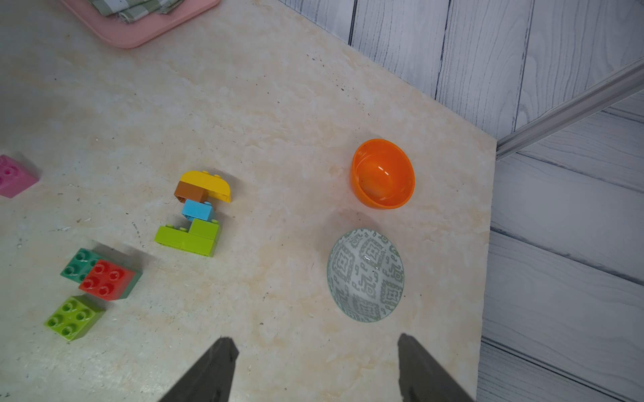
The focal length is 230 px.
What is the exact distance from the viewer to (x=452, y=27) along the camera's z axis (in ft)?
1.342

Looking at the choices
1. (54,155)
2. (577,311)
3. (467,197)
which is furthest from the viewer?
(467,197)

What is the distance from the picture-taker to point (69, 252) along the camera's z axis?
0.268 m

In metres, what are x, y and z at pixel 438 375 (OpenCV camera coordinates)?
(0.037, 0.046, 0.068)

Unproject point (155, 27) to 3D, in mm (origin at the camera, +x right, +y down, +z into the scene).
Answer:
(-256, -274, 355)

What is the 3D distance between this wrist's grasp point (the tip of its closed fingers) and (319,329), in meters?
0.251

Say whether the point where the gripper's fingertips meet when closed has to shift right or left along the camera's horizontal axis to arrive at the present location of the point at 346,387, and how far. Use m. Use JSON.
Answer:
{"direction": "right", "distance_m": 0.040}

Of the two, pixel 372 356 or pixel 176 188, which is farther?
pixel 372 356

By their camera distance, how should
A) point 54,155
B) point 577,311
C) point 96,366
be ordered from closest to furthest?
point 96,366
point 54,155
point 577,311

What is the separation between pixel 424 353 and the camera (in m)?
0.079

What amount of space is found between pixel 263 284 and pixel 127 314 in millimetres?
159

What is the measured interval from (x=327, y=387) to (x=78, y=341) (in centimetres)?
30.0

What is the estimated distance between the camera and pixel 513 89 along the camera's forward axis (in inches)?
17.56

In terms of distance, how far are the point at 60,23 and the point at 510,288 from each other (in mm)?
822

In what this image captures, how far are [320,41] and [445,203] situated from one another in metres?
0.387

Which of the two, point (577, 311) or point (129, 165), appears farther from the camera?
point (577, 311)

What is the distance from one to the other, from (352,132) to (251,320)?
1.096 feet

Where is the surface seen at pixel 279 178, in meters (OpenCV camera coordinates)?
(-0.061, -0.051, 0.358)

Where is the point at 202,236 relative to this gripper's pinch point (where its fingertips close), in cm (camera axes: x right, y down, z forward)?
(-14.4, -2.4, 18.6)

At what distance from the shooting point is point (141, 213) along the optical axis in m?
0.296

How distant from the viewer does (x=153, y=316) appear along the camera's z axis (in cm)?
27.6

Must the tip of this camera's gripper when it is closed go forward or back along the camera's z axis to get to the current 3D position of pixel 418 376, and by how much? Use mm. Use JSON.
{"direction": "back", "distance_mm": 20}

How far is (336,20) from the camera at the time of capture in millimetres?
459

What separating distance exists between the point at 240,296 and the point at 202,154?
19.9 cm

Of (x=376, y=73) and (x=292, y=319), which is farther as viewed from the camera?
(x=376, y=73)

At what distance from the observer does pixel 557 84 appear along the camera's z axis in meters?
0.415

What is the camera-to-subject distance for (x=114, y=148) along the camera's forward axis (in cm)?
30.4
